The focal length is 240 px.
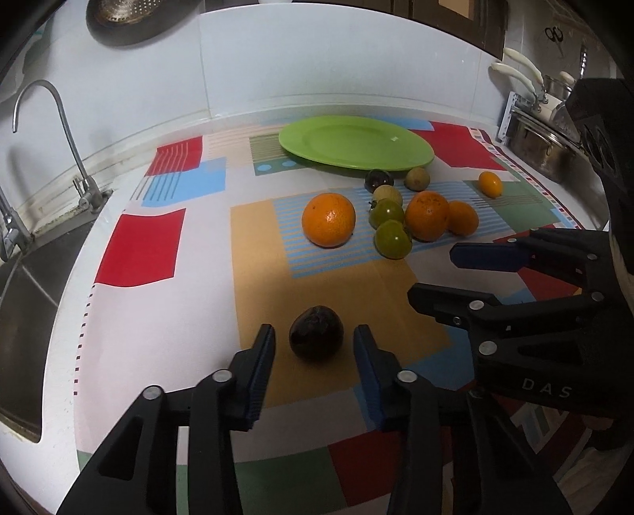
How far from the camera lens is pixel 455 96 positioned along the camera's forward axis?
0.385 meters

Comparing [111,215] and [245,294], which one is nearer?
[245,294]

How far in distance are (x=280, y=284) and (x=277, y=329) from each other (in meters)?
0.034

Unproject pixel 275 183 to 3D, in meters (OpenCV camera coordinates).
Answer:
(-0.042, -0.092, 0.249)

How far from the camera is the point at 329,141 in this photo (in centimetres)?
31.8

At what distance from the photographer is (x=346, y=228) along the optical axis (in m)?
0.170

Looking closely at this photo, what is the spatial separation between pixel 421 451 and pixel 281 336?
0.106 metres

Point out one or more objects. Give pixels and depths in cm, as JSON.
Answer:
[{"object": "dark round fruit", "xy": [316, 333], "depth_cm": 11.7}]

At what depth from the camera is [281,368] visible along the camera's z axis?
127 mm

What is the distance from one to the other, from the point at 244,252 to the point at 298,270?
1.84 inches

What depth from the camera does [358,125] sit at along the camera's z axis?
0.356 meters

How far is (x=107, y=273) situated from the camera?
154mm

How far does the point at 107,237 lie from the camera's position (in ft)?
0.671

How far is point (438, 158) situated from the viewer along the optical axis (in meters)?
0.317

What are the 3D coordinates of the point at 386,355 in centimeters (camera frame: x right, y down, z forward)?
(2.9, 3.5, 9.1)

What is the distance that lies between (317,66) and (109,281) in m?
0.428

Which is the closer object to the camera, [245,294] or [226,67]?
[245,294]

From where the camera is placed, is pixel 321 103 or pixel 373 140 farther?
pixel 321 103
